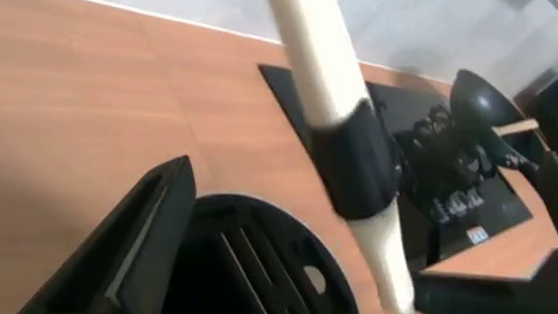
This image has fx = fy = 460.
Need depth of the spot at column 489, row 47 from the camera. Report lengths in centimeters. The spot at column 489, row 47 sits about 124.6 cm away.
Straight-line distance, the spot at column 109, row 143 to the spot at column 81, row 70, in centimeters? Approximately 10.4 cm.
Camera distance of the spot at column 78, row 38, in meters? The camera is 0.589 m from the spot at column 78, row 38.
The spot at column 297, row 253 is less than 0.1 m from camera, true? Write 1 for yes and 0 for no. 0
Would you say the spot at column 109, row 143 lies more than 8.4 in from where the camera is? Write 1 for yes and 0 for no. 1
